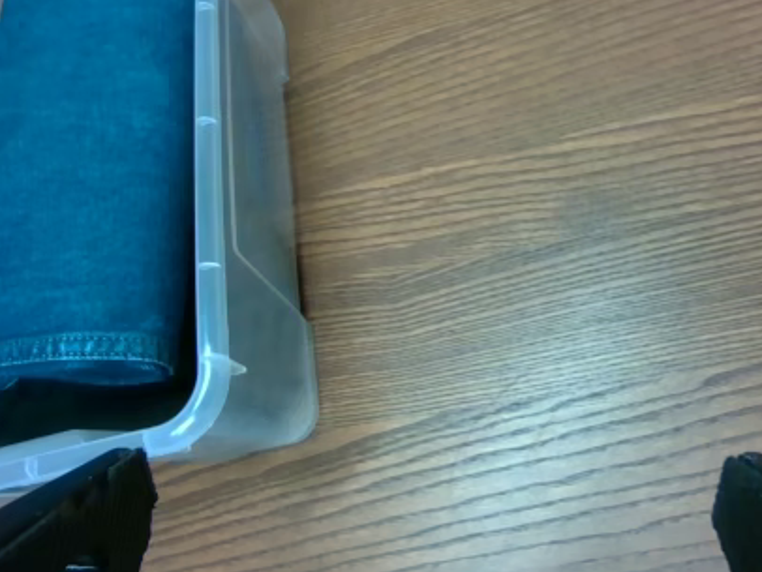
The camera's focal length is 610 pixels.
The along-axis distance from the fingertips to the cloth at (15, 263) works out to 7.6 inches.
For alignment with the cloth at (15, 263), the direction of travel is left.
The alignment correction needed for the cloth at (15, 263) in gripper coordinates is 8.1 inches to the left and 2.1 inches down.
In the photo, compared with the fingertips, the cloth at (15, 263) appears higher.
